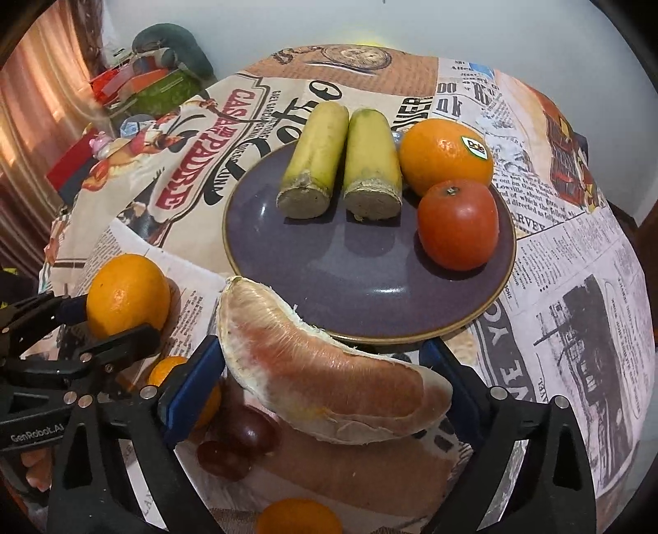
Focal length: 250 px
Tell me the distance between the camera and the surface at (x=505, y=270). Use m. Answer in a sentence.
The depth at the surface at (x=505, y=270) is 0.115 metres.
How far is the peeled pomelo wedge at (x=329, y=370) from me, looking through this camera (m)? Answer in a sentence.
The camera is separated from the peeled pomelo wedge at (x=329, y=370) by 0.087 metres.
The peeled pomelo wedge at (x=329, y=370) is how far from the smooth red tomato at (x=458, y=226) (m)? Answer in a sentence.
From the smooth red tomato at (x=458, y=226) to the peeled pomelo wedge at (x=329, y=370) it is 0.086 metres.
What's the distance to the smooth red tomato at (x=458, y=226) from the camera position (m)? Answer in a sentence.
The depth at the smooth red tomato at (x=458, y=226) is 0.107 metres.
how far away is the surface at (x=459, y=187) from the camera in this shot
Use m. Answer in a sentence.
From where the picture was taken, the surface at (x=459, y=187) is about 0.111 metres away.
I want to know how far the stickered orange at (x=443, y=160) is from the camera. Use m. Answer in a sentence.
The distance from the camera to the stickered orange at (x=443, y=160) comes out to 0.126 metres.
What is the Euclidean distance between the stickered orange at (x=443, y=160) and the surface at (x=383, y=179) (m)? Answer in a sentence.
As the crow flies, the stickered orange at (x=443, y=160) to the surface at (x=383, y=179) is 0.039 metres.
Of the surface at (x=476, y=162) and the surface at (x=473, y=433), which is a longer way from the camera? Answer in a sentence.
Of the surface at (x=476, y=162) and the surface at (x=473, y=433), the camera is farther from the surface at (x=476, y=162).
